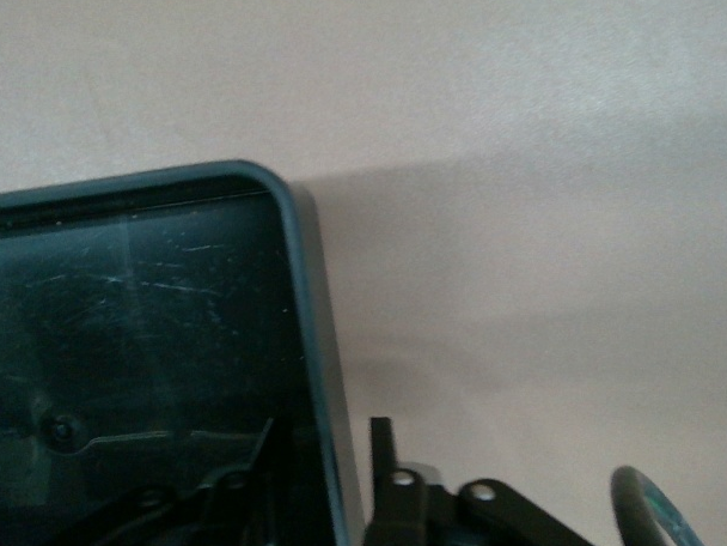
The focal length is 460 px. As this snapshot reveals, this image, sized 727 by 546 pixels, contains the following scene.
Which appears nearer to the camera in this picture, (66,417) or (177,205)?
(177,205)

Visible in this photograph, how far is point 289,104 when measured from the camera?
0.198 meters

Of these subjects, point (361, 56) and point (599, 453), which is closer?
point (361, 56)

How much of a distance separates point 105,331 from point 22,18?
0.138 metres

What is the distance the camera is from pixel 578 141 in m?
0.196

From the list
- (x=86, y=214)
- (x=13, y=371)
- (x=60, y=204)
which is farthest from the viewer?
(x=13, y=371)

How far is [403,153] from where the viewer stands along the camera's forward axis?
0.200m

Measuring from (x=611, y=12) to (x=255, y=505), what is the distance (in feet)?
0.710

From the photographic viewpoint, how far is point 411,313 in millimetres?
216

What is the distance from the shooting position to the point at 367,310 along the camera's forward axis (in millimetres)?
216

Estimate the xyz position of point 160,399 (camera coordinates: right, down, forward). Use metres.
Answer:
(-0.093, 0.058, 0.211)

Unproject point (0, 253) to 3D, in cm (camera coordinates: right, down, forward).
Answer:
(-16.1, -0.9, 20.3)

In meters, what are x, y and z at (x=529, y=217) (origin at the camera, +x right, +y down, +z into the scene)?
(0.073, -0.025, 0.204)

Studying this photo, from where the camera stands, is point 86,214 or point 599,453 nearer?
point 86,214

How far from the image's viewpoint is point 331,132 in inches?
7.87

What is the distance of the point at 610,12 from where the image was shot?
0.184 m

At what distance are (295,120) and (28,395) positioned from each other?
178 mm

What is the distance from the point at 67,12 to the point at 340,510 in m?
0.223

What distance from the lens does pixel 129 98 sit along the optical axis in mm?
200

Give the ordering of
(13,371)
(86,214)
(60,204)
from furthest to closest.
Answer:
(13,371) > (86,214) > (60,204)

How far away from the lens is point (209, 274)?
0.201m

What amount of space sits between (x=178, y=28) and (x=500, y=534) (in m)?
0.213
